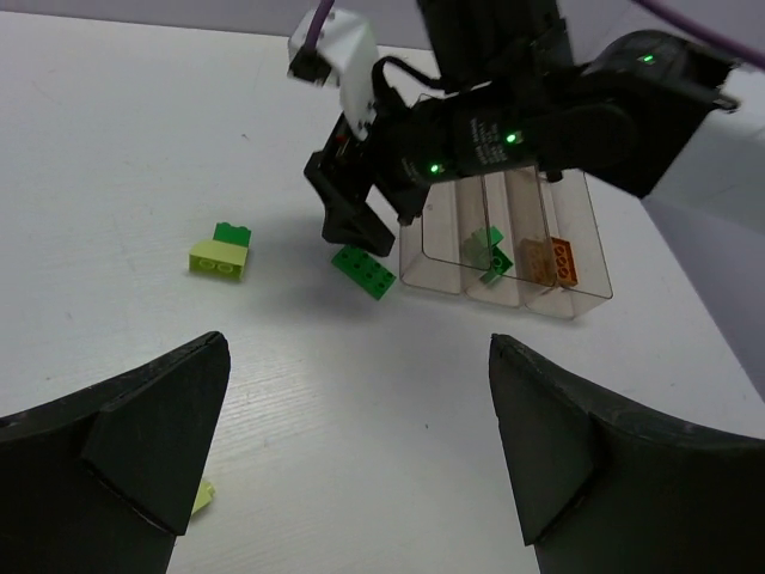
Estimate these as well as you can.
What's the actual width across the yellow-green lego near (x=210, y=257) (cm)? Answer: roughly 4.6 centimetres
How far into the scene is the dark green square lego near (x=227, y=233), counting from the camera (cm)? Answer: 42.4 centimetres or so.
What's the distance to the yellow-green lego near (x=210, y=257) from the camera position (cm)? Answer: Roughly 40.9 centimetres.
